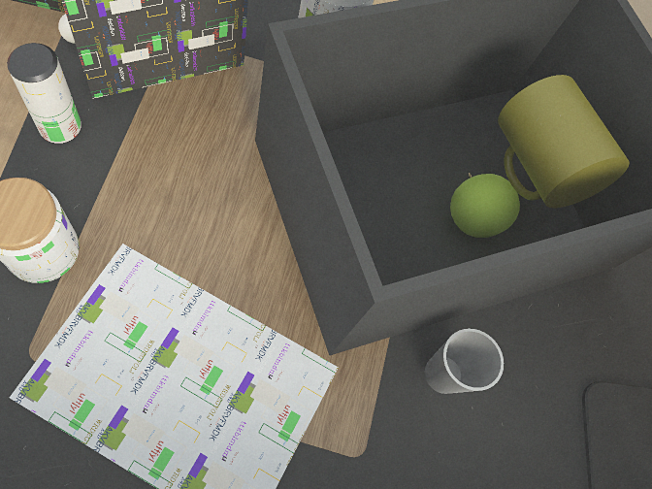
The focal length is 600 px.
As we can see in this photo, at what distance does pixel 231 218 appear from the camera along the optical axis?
2.463 feet

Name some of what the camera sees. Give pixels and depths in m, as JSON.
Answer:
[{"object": "jar", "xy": [26, 229], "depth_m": 0.586}, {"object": "cup", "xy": [465, 363], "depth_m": 0.712}, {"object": "can", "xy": [45, 91], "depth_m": 0.652}]

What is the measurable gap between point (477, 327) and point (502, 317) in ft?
0.116

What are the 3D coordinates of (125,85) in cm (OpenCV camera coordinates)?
(-26.5, -21.0, 78.2)

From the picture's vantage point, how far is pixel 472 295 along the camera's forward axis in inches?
25.23

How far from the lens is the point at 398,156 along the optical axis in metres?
0.822

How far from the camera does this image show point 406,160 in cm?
82.2

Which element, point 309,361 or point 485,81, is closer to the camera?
point 309,361

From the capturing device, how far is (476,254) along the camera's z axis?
2.579 ft

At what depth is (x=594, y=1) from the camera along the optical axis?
0.717 meters

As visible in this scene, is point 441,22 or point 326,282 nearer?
point 326,282

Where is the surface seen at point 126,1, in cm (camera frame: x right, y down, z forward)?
(-22.1, -27.0, 65.6)

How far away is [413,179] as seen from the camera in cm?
81.3

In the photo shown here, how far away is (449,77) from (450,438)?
0.451 metres

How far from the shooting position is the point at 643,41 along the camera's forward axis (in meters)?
0.669

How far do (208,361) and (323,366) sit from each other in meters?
0.133

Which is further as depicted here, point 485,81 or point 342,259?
point 485,81

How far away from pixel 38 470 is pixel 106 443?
72 millimetres
